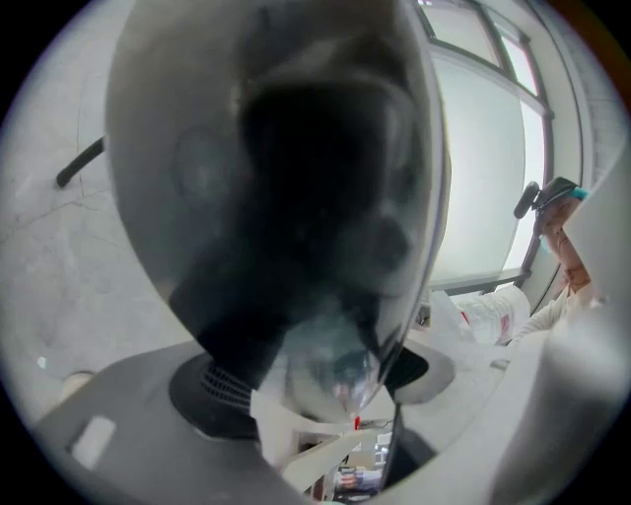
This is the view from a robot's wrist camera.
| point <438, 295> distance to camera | 47.8cm |
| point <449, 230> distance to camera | 80.2cm |
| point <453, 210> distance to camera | 74.4cm |
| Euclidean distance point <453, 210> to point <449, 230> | 13.5cm |
